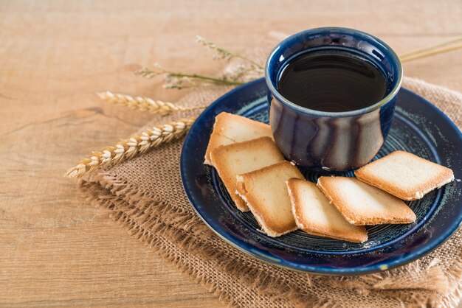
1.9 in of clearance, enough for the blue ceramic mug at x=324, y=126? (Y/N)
N.

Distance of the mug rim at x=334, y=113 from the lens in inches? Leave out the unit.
18.2

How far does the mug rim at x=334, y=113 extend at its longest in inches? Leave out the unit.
3.2

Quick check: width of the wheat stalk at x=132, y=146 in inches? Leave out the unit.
0.5

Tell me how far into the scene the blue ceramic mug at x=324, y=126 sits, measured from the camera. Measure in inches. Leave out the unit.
18.6

